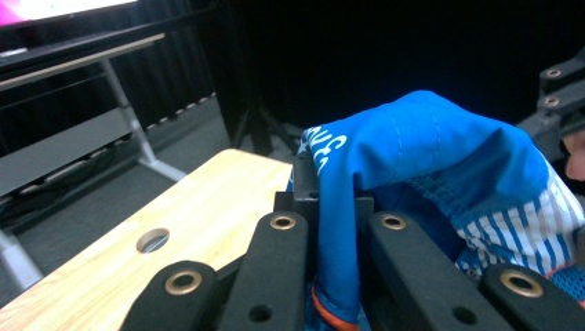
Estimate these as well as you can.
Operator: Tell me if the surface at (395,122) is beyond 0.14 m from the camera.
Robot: No.
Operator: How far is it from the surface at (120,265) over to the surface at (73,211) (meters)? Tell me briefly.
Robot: Estimated: 1.46 m.
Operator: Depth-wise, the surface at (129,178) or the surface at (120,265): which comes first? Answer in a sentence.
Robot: The nearer one is the surface at (120,265).
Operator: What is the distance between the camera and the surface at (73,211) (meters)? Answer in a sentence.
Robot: I'd estimate 1.56 m.
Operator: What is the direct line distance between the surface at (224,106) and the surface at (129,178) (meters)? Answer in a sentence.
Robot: I'd say 0.75 m.
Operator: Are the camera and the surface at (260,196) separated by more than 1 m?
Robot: No.
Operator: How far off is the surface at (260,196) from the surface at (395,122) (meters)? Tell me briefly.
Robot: 0.43 m
